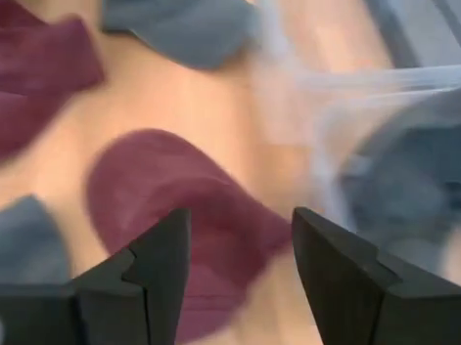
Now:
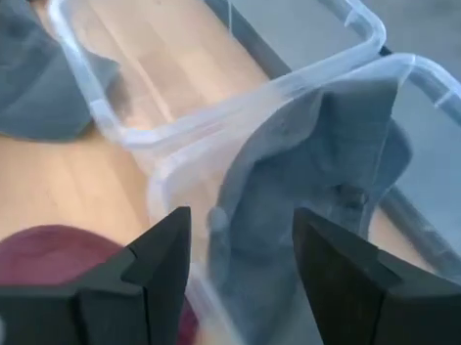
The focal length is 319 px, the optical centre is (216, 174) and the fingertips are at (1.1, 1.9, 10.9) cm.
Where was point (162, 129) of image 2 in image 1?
[328, 77]
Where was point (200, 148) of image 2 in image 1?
[356, 103]
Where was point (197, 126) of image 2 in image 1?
[358, 84]
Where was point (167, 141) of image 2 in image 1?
[328, 89]
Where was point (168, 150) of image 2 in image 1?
[324, 98]
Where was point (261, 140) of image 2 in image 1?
[419, 113]
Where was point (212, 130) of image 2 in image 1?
[370, 92]
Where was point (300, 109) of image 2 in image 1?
out of view
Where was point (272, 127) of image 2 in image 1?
[430, 105]
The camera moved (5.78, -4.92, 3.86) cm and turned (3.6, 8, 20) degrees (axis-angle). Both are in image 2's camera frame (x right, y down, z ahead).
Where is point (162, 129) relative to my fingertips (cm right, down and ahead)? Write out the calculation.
Match in image 1: (328, 77)
Lens distortion: small
Corrected for the turn = (328, 77) rotated by (-3.6, -8, -20) degrees = (245, 78)
Shift in x = 245 - 162 = 83 px
Pixels from centre = 245 - 216 = 29 px
Depth = (focal length × move right - pixels from centre × move ahead) / shift = (319 × 5.78 - 29 × 3.86) / 83 = (1843.82 - 111.94) / 83 = 1731.88 / 83 = 20.9 cm
Right of the camera = (x - centre x) × depth / focal length = (162 - 216) × 20.9 / 319 = -3.5 cm
Down from the camera = (y - centre y) × depth / focal length = (129 - 174) × 20.9 / 319 = -2.9 cm
From the fingertips = (right, down, depth) - fingertips = (-3.5, -2.9, 20.9) - (1.1, 1.9, 10.9) = (-4.6, -4.8, 10.0) cm
If I closed now, would that point be between the fingertips? no
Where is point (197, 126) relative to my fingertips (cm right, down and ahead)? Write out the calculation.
Match in image 1: (358, 84)
Lens distortion: small
Corrected for the turn = (358, 84) rotated by (-3.6, -8, -20) degrees = (273, 75)
Shift in x = 273 - 197 = 76 px
Pixels from centre = 273 - 216 = 57 px
Depth = (focal length × move right - pixels from centre × move ahead) / shift = (319 × 5.78 - 57 × 3.86) / 76 = (1843.82 - 220.02) / 76 = 1623.8 / 76 = 21.4 cm
Right of the camera = (x - centre x) × depth / focal length = (197 - 216) × 21.4 / 319 = -1.3 cm
Down from the camera = (y - centre y) × depth / focal length = (126 - 174) × 21.4 / 319 = -3.2 cm
From the fingertips = (right, down, depth) - fingertips = (-1.3, -3.2, 21.4) - (1.1, 1.9, 10.9) = (-2.4, -5.1, 10.5) cm
If I closed now, would that point be between the fingertips? no
